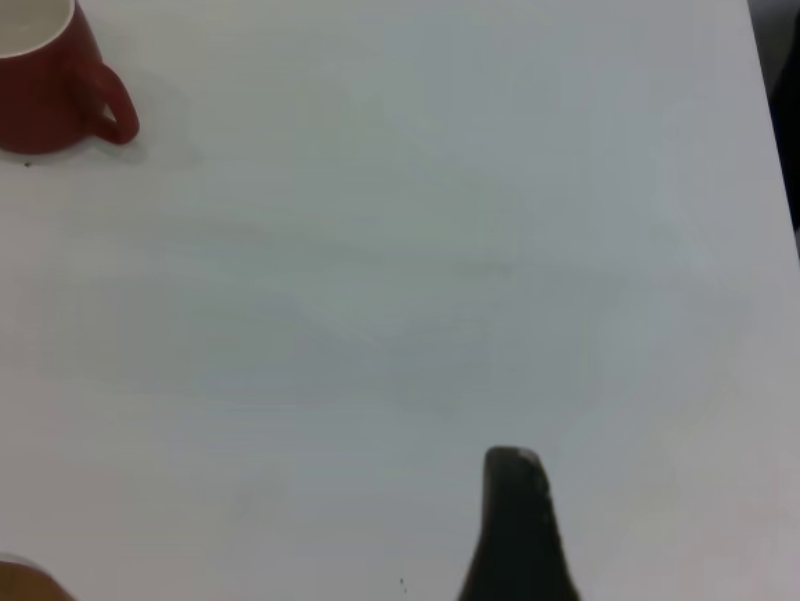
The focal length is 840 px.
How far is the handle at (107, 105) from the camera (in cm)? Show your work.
Real size ≈ 5.4 cm
Edge pixels: (94, 61), (120, 144)
Apparent size = √((120 - 94)² + (144 - 61)²) = 87 px
Depth = focal length × real size / apparent size = 840 × 5.4 / 87 = 52.1 cm
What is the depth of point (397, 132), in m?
0.587
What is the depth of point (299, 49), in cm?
61.9
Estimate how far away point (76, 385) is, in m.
0.481
